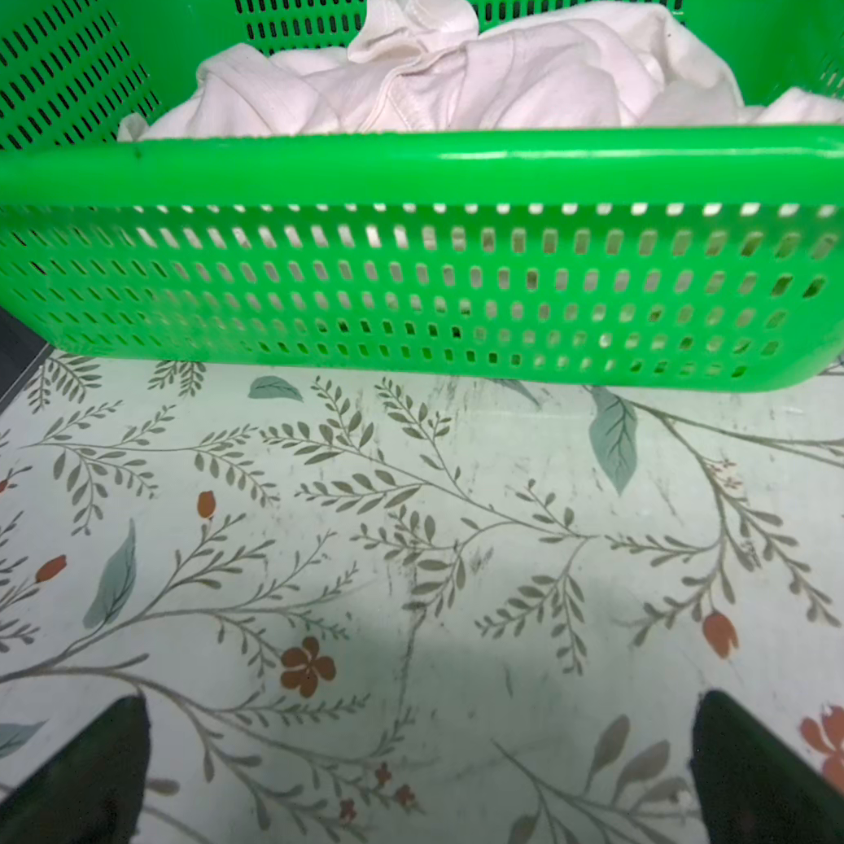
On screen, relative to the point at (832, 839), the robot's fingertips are higher.
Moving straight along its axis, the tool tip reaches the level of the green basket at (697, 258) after 68 mm.
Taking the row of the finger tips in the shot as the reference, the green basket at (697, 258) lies above it.
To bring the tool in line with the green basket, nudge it right.
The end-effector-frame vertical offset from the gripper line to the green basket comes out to 60 mm up.
